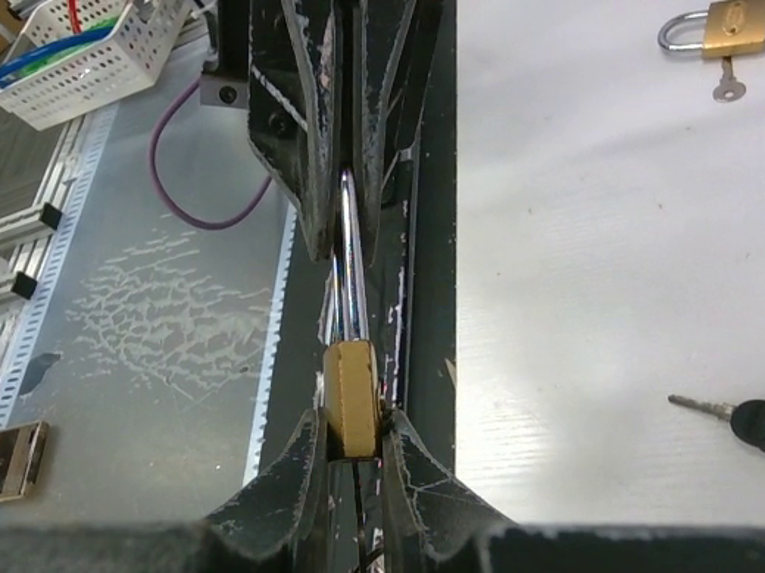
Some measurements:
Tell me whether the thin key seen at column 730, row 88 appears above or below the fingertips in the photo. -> above
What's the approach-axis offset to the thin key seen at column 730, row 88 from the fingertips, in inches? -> 12.8 inches
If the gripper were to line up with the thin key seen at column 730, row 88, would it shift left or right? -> right
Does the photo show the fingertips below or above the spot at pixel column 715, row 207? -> below
